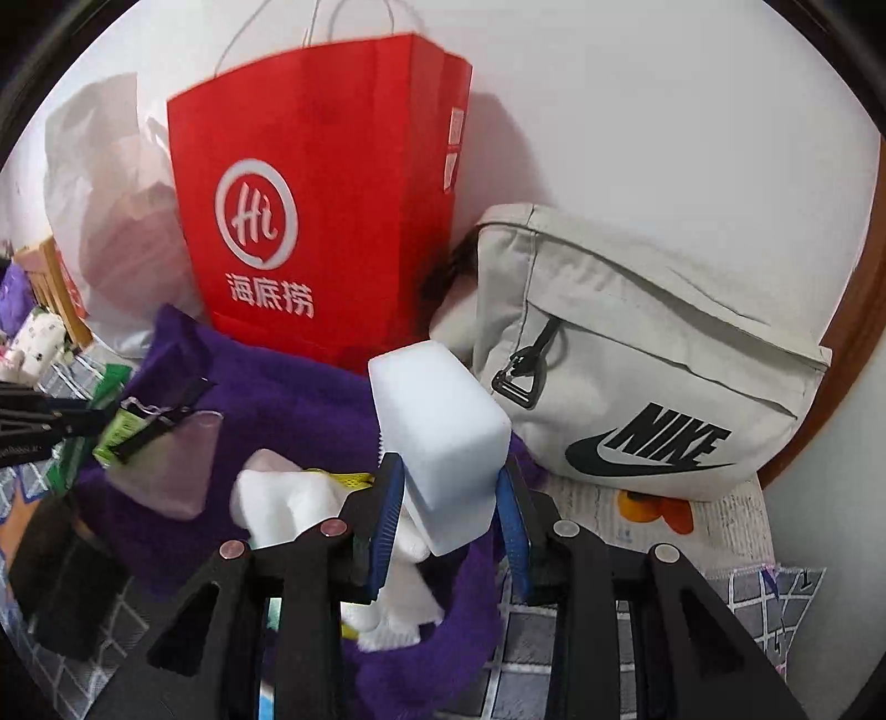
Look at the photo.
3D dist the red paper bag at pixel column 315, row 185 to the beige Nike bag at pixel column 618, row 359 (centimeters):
21
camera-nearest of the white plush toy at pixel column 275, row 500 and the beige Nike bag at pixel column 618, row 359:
white plush toy
